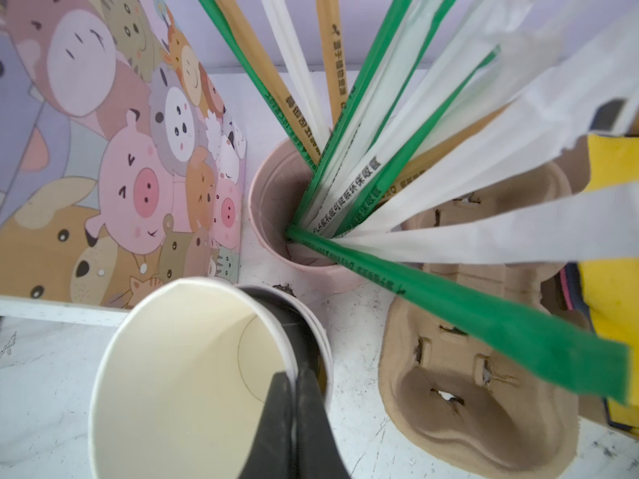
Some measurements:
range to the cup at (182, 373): 13 cm
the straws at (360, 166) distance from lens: 15 cm
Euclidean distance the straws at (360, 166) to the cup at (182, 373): 14 cm
